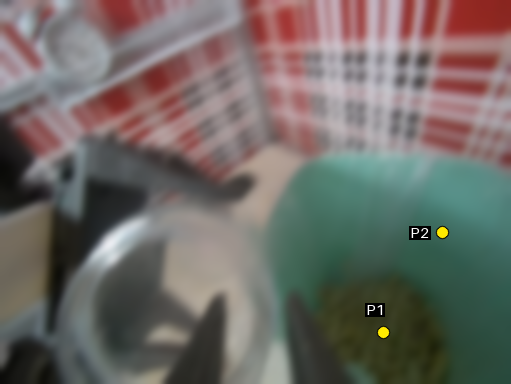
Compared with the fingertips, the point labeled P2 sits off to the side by 21.8 cm to the right.
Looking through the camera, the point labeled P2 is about 25.0 cm away.
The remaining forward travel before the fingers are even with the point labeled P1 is 13.4 cm.
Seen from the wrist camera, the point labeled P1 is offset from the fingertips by 18.9 cm to the right.
